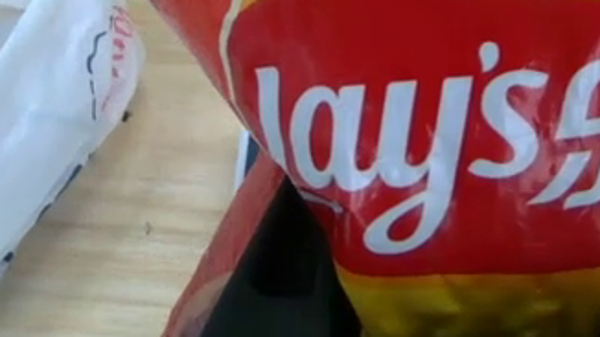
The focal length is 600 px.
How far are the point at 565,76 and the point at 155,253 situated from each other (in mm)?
214

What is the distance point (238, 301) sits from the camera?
8.2 centimetres

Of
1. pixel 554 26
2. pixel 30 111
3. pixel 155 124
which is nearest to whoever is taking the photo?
pixel 554 26

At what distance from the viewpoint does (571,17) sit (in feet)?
0.199

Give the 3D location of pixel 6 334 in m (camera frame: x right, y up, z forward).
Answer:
(-0.102, -0.058, 0.240)

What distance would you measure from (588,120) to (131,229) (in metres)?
0.223

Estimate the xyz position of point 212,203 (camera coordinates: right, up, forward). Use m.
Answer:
(-0.035, -0.015, 0.267)

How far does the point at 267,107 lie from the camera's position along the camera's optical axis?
7.4 cm

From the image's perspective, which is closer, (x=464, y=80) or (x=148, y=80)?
(x=464, y=80)

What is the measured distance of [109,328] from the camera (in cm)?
23.8

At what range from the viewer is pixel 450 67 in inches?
2.50

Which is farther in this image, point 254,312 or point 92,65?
point 92,65

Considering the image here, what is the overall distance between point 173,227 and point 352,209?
0.198 meters

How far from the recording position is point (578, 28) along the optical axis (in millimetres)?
61

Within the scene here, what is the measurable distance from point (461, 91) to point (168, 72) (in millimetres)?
264

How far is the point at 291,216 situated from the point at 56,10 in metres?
0.178

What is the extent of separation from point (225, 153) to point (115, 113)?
0.160ft

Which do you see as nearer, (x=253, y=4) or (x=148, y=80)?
(x=253, y=4)

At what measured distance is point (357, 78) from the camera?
0.067m

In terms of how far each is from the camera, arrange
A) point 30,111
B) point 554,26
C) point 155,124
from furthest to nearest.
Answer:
point 155,124
point 30,111
point 554,26

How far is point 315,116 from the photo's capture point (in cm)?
7.1

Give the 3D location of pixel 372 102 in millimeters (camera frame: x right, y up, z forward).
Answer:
(8, 7, 67)

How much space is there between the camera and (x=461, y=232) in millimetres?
71
